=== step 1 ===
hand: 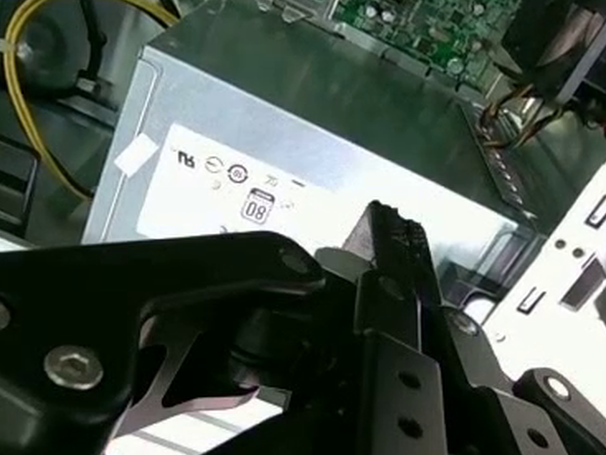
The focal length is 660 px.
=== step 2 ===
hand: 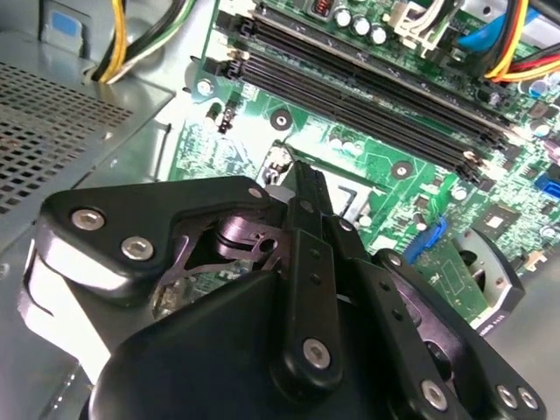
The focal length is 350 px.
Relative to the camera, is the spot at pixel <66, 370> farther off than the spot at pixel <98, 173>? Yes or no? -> Yes.
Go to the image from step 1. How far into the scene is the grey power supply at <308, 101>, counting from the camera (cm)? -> 22.5
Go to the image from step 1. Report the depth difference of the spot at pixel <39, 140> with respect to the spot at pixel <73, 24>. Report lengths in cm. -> -6.9
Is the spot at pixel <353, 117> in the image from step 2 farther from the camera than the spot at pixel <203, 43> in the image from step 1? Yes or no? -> No.
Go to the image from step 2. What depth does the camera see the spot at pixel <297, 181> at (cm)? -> 14.3
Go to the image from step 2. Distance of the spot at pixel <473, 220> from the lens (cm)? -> 21.3
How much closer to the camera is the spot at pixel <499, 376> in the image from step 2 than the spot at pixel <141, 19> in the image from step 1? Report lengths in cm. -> 26.4
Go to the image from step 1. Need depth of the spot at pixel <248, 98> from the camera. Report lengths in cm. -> 20.7
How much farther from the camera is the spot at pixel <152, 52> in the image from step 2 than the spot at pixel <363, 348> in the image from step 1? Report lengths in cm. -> 8.4
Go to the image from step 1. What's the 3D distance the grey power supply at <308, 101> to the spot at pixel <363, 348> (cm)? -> 14.4
